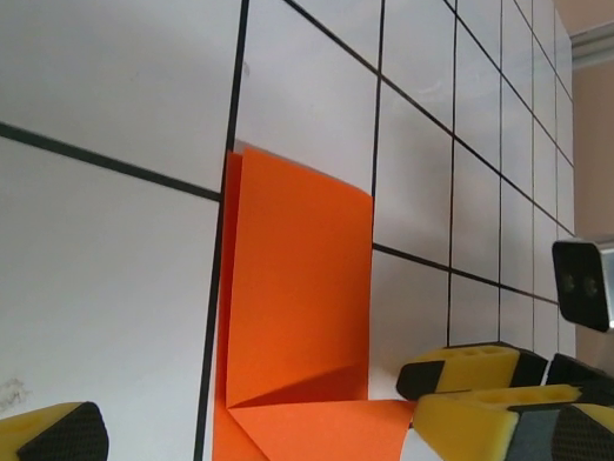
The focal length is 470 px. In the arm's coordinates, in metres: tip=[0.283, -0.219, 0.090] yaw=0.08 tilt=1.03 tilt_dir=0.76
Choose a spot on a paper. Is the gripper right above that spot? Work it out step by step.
Paper: pixel (307, 452)
Where the gripper would land: (122, 383)
Error right in the image ≈ 0.083 m
Error up in the image ≈ -0.039 m
Image right, in the arm's axes = (cos(yaw), sin(yaw)) = (cos(0.08), sin(0.08)) = (0.997, 0.080)
Image up, in the arm's axes = (-sin(yaw), cos(yaw)) = (-0.080, 0.997)
Move = error right × image right + error up × image up = 0.083 × (0.997, 0.080) + (-0.039) × (-0.080, 0.997) = (0.086, -0.032) m
Target = tip + move = (0.283, -0.219) + (0.086, -0.032) = (0.369, -0.251) m
Length of the move = √(0.086² + (-0.032)²) = 0.092 m
Lined up (within 0.02 m)? 0.092 ≥ 0.02, so no
